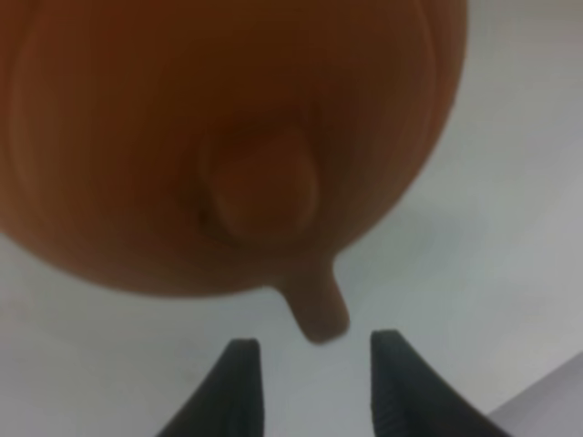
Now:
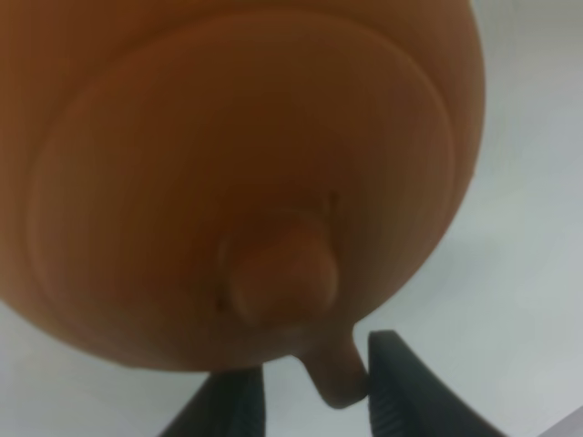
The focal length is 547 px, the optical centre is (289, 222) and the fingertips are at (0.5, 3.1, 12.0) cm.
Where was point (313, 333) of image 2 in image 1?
[290, 257]
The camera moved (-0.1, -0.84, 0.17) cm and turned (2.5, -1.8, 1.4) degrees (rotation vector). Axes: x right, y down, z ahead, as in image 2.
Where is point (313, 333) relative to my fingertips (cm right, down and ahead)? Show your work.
Match in image 1: (290, 257)
Lens distortion: small
Without the rotation = (290, 257) rotated by (-2.5, 1.8, -1.4) degrees = (308, 281)
Parallax in y = 281 - 333 = -52 px
Pixels from centre = 281 - 222 = 59 px
Depth = (focal length · move down - pixels from centre · move ahead) / parallax = (547 · (-0.84) - 59 · 0.17) / (-52) = (-459.48 - 10.03) / (-52) = -469.51 / (-52) = 9.0 cm
Right of the camera = (x - centre x) · depth / focal length = (313 - 289) · 9.0 / 547 = 0.4 cm
Down from the camera = (y - centre y) · depth / focal length = (333 - 222) · 9.0 / 547 = 1.8 cm
Offset = (right, down, depth) - fingertips = (0.4, 1.8, 9.0) - (0.5, 3.1, 12.0) = (-0.1, -1.3, -3.0) cm
Between the fingers? no
